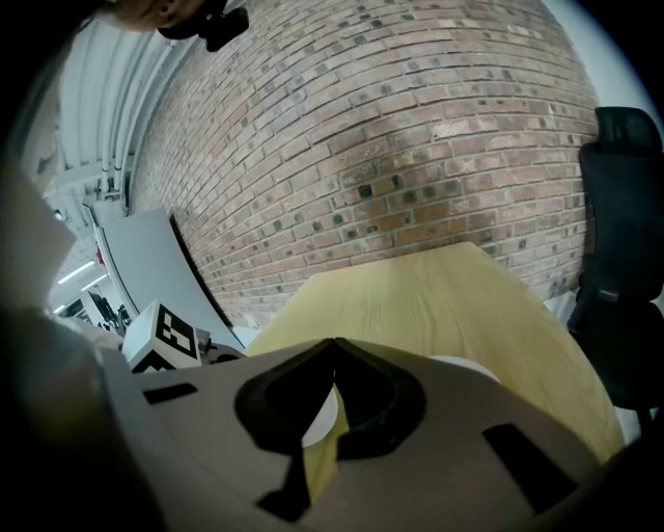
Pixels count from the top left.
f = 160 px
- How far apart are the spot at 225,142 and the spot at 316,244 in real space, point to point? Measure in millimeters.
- Roughly 653 mm.
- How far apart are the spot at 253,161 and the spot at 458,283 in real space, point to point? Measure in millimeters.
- Roughly 794 mm.
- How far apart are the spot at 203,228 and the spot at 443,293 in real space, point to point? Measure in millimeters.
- Roughly 1201 mm.
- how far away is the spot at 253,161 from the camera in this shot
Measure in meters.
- Roughly 0.539 m.
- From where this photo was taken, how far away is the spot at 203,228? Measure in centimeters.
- Roughly 80.8 cm.
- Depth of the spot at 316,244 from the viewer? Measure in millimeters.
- Roughly 613 mm.
